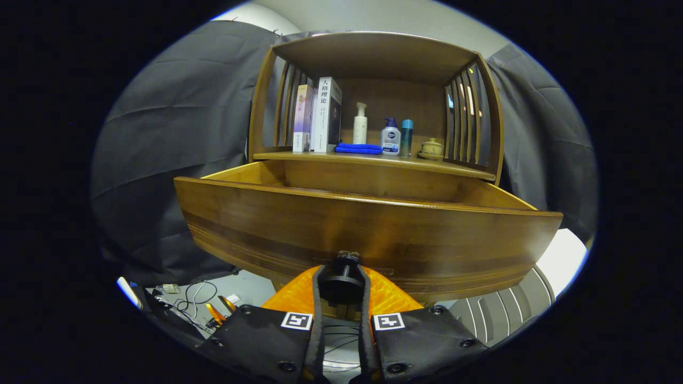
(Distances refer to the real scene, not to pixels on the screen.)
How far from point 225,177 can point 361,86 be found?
24.51 inches

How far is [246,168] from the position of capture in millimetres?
320

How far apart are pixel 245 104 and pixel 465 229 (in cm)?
110.2

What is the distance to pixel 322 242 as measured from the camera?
147 mm

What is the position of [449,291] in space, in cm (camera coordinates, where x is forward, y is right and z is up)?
(15.1, 12.2, -12.5)

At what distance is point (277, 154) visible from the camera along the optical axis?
35.0 cm

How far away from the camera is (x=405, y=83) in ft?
1.694

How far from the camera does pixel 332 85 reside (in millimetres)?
416

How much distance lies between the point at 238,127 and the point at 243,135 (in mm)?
59

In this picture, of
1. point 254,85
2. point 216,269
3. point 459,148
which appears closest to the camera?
point 459,148

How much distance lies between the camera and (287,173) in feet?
1.521

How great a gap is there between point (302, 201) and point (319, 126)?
0.382 metres

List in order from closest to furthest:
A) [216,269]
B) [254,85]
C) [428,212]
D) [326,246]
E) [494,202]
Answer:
1. [428,212]
2. [326,246]
3. [494,202]
4. [254,85]
5. [216,269]

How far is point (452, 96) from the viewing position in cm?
43.8

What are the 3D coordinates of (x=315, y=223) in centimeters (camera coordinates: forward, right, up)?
(14.2, -2.5, -2.3)

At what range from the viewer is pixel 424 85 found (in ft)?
1.644

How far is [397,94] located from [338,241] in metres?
0.678

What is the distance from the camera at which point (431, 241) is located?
13.5 centimetres

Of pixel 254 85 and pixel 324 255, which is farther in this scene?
pixel 254 85

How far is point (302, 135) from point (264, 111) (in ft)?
0.452

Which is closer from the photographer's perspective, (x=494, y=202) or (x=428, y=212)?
(x=428, y=212)

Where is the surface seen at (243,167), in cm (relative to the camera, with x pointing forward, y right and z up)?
(30.9, -21.0, 7.5)
